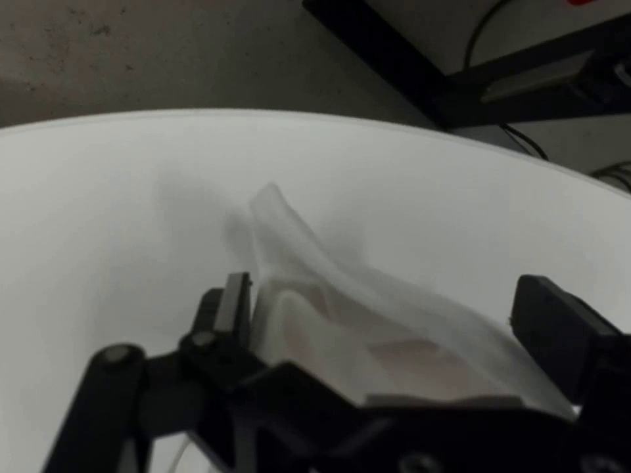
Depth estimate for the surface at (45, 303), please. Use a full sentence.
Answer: Measured from the camera, the surface at (45, 303) is 0.196 meters away.
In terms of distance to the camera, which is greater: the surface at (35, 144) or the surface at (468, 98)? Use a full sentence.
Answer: Of the surface at (35, 144) and the surface at (468, 98), the one with the larger depth is the surface at (468, 98).
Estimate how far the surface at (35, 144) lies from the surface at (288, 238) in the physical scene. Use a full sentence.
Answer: Between the surface at (288, 238) and the surface at (35, 144), the distance is 0.107 meters.
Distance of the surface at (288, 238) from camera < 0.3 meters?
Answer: Yes
